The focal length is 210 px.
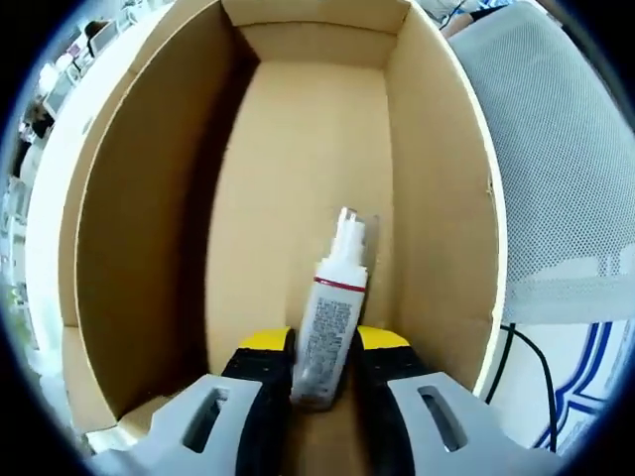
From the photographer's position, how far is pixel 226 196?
13.3 centimetres

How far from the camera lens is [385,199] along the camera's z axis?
0.143 metres

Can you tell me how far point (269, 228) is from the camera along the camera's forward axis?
0.133 meters

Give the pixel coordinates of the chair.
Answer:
(556, 168)

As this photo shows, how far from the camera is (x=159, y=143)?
0.267ft

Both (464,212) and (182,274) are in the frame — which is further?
(182,274)

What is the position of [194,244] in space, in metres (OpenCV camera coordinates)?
(-0.091, 0.006, 0.126)

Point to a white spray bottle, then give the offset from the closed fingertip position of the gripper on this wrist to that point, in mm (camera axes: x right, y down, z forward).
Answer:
(332, 317), offset (6, -10, -26)

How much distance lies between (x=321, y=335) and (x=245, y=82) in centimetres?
20.8

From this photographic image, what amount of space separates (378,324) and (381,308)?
11mm

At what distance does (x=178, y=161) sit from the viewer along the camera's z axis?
4.06 inches

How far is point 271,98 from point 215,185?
0.283 feet

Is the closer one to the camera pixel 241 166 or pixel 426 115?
pixel 426 115

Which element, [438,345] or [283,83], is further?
[283,83]

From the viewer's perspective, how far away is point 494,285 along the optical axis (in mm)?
48

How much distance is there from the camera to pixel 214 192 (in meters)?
0.132

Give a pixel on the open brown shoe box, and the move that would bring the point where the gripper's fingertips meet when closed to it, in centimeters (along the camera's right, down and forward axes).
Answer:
(297,149), offset (-1.8, -11.2, 1.6)

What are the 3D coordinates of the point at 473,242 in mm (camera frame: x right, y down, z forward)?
(52, 2, 60)

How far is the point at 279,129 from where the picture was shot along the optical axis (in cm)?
14.1

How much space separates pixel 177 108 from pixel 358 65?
0.544ft
